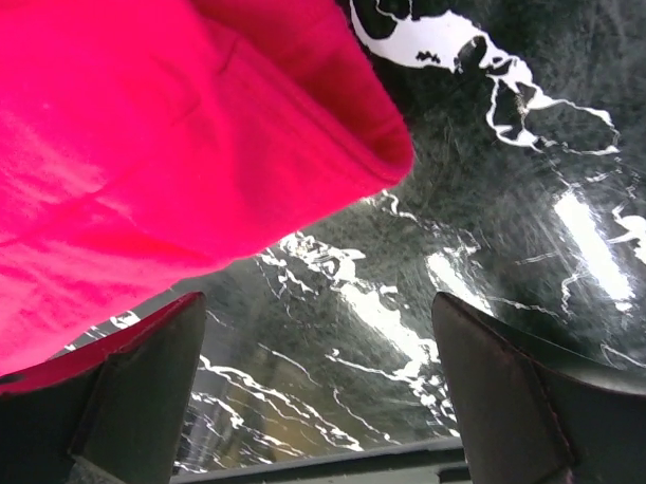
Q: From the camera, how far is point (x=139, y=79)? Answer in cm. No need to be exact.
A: 12 cm
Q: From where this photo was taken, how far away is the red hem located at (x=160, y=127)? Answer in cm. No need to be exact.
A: 13 cm
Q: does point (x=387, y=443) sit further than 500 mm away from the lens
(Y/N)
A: N
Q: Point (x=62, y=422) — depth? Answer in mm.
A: 67 mm
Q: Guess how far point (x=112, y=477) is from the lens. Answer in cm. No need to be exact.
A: 8 cm
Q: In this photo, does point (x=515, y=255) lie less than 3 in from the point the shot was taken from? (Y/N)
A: N
